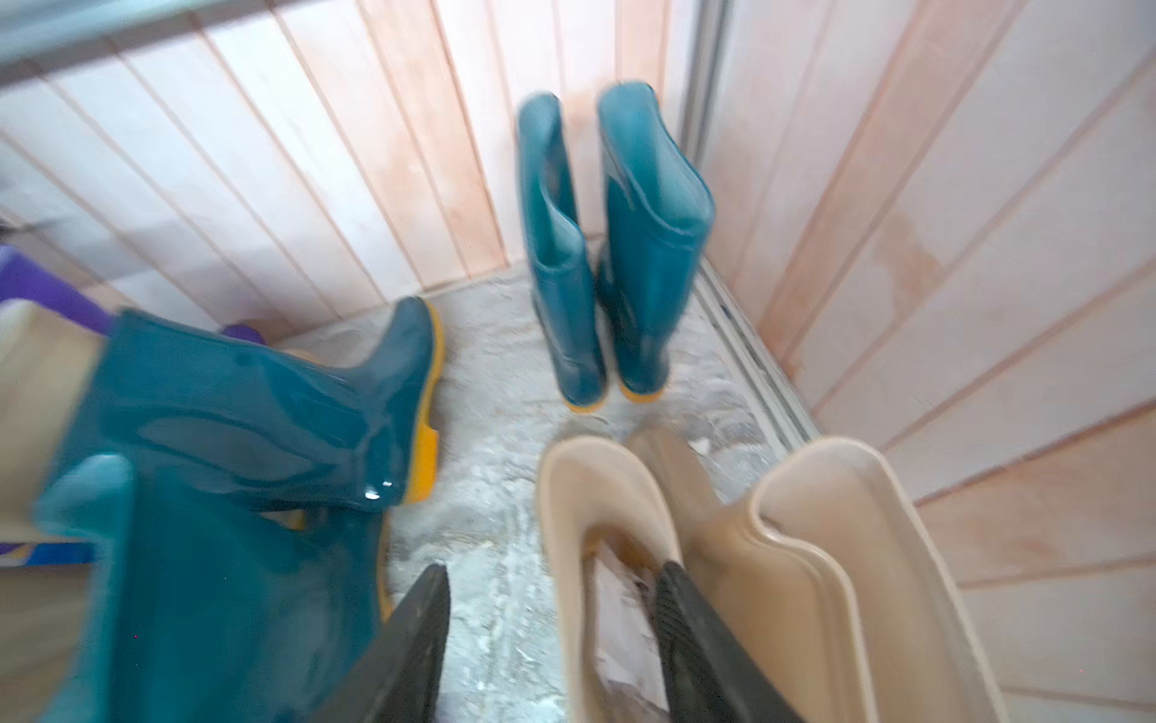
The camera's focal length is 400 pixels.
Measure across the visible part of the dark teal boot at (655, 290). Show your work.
Actual size ≈ 27.4 cm
Edge pixels: (655, 398), (656, 99)
Apparent size = √((656 − 655)² + (398 − 99)²) = 299 px
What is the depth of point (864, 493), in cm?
16.0
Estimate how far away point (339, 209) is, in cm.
51.3
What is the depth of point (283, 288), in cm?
57.5
